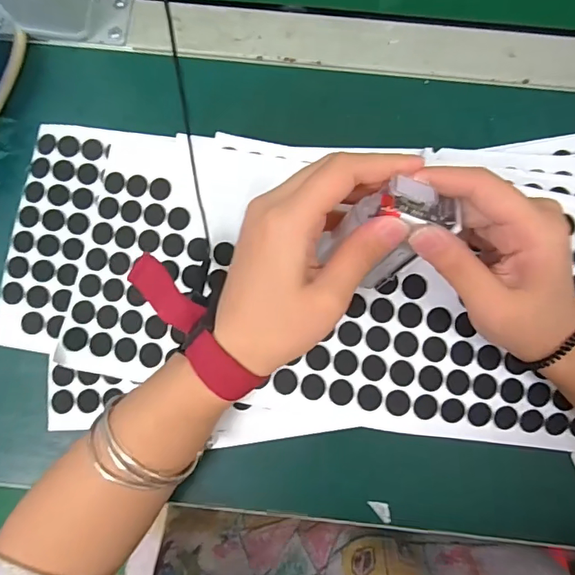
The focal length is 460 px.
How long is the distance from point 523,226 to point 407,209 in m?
0.050

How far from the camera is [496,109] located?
0.310m

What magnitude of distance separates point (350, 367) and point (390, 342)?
0.028 m

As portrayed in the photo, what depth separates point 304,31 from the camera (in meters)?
0.312

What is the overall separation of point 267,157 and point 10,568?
256 mm

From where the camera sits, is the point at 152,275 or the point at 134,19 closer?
the point at 152,275

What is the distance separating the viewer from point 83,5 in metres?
0.303

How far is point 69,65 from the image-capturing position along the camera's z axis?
0.316 m

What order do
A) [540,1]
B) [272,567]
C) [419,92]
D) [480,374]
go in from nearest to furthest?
[480,374] < [419,92] < [272,567] < [540,1]

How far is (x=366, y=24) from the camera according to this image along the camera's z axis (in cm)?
31.1

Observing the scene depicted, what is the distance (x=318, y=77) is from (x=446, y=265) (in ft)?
0.588

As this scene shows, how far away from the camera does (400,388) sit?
0.902ft

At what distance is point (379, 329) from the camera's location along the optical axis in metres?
0.278

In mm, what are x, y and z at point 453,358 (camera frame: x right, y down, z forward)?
(98, 41, 273)

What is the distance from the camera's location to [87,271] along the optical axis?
30.1 centimetres

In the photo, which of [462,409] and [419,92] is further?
[419,92]

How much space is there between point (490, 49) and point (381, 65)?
7.7 cm

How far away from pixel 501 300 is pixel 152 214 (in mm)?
209

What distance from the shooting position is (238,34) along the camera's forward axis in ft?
1.033

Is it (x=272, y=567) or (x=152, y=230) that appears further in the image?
(x=272, y=567)

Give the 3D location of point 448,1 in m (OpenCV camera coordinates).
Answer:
(0.296, -0.526, 0.789)

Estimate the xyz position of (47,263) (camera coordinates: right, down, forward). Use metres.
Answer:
(-0.158, -0.017, 0.310)

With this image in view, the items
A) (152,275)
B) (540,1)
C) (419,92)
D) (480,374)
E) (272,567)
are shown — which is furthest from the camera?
(540,1)
